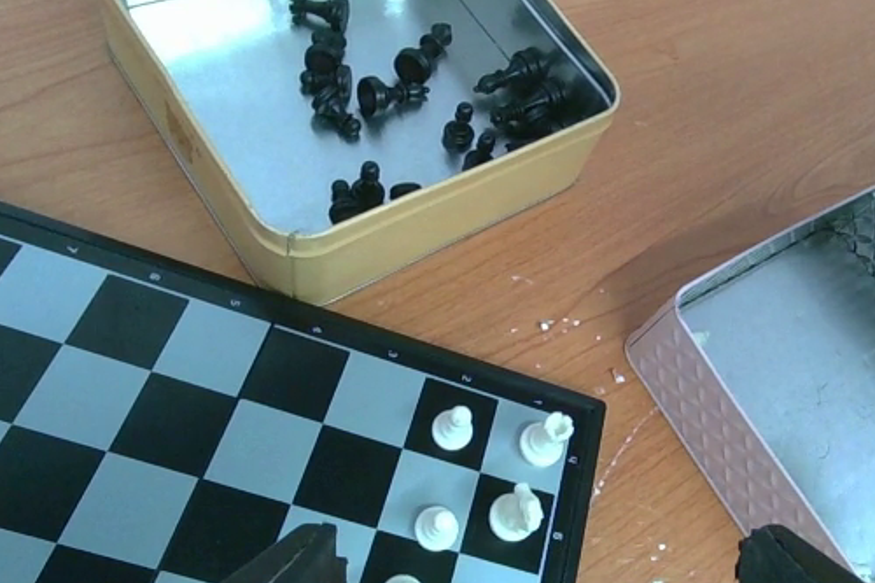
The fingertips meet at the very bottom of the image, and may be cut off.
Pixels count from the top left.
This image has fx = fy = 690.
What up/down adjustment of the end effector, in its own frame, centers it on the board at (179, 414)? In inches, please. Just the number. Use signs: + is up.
-2.4
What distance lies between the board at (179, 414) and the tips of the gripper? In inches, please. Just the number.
7.8
